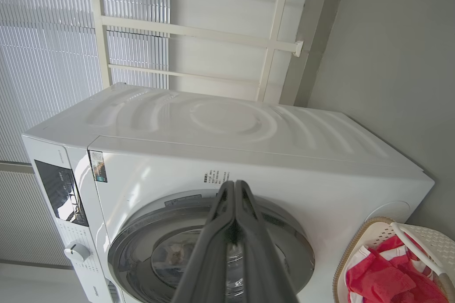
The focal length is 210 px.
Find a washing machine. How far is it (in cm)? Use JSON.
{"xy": [137, 153], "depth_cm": 38.6}
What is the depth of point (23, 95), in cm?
121.5
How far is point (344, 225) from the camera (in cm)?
47.6
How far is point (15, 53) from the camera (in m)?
1.11
